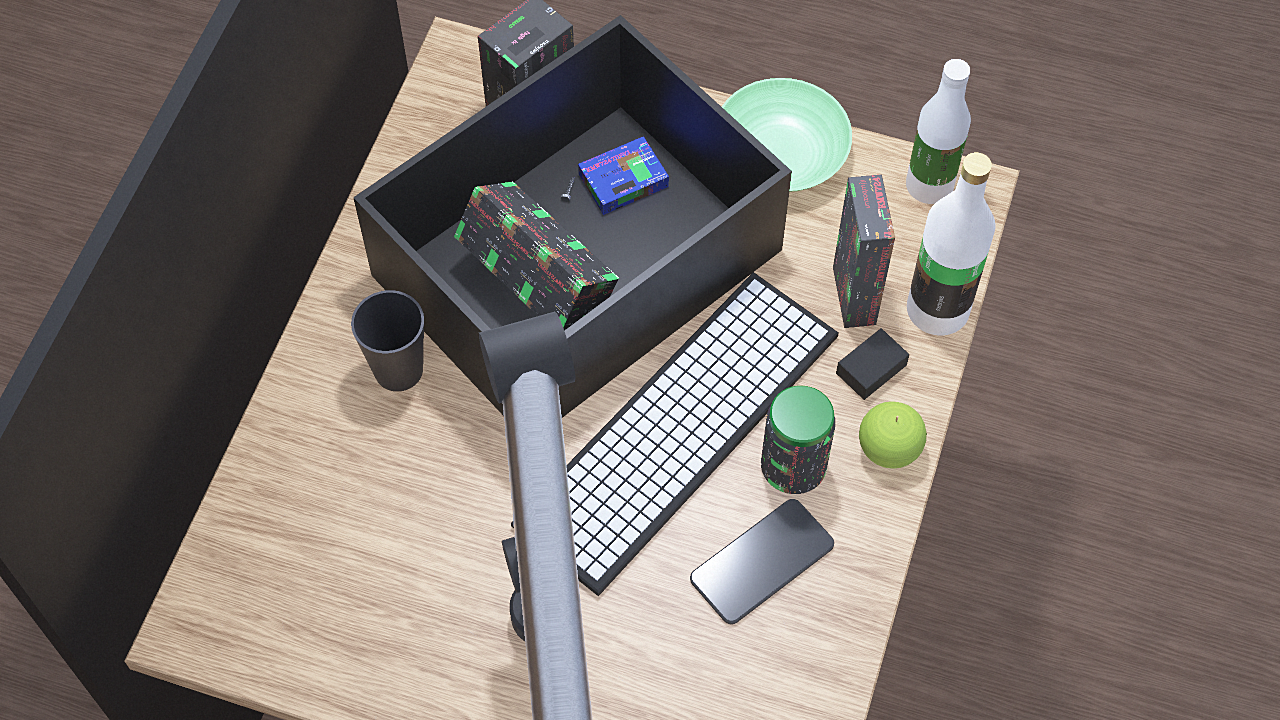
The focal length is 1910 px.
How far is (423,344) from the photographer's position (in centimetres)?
219.1

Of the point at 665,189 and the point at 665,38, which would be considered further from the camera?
the point at 665,38

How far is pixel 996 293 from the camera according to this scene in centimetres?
319.0

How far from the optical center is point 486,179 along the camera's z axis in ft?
7.611

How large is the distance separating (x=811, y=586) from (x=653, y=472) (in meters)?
0.220

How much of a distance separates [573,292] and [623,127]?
13.56 inches

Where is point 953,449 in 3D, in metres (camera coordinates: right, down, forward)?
(0.501, 0.143, 3.049)

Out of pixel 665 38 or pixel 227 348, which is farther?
pixel 665 38

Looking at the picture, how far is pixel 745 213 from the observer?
2171 mm

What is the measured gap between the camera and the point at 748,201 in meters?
2.158

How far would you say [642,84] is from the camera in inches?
91.90

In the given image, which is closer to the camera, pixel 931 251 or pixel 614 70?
pixel 931 251

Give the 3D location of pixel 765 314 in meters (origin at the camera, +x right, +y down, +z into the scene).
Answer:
(0.149, -0.054, 2.264)

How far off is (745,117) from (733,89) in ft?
3.302

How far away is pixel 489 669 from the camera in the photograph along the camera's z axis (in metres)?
2.068

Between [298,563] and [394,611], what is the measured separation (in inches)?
4.90

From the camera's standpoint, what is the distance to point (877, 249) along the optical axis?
2.124 metres
